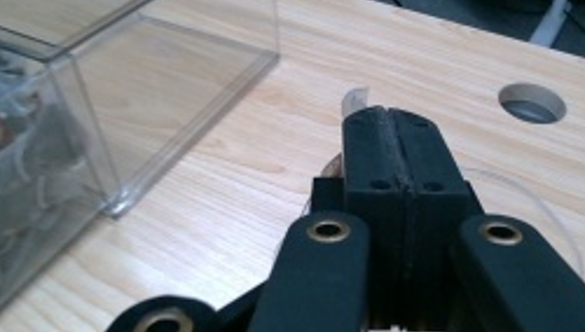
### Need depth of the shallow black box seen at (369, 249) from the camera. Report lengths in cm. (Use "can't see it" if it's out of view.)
can't see it

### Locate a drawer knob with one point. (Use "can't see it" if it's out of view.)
can't see it

